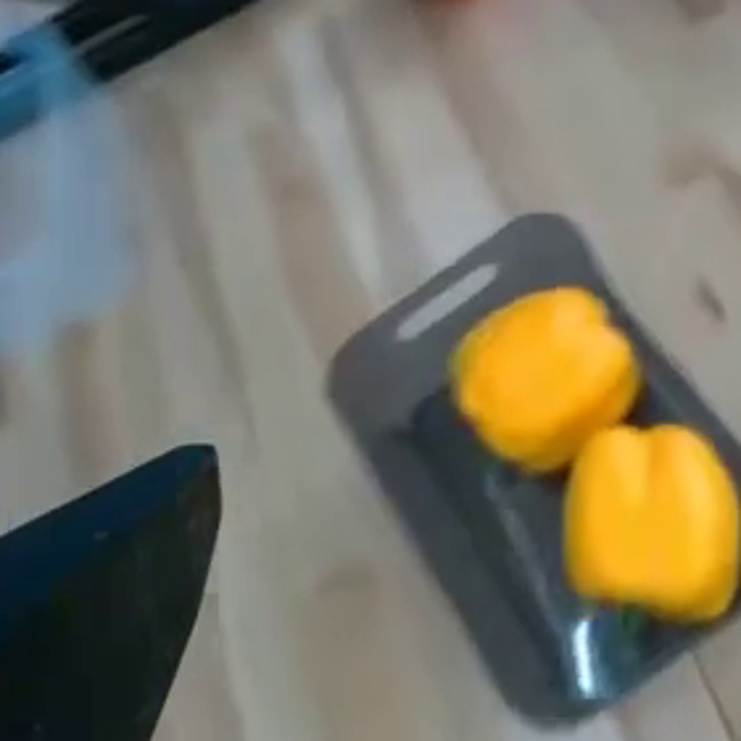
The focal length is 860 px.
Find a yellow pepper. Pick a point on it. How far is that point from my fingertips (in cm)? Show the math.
Where the fingertips would meet: pixel (552, 496), depth ≈ 10.9 cm
Yellow pepper: pixel (650, 491), depth ≈ 34.7 cm
Forward = object depth − fingertip depth = 34.7 − 10.9 = 23.8 cm
Right of the fingertips ≈ 6.2 cm
Down from the fingertips ≈ 3.9 cm
Total distance = √(forward² + right² + down²) = √(23.8² + 6.2² + 3.9²) = 24.9 cm
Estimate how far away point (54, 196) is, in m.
0.530
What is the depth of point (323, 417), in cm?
48.7
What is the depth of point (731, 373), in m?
0.431
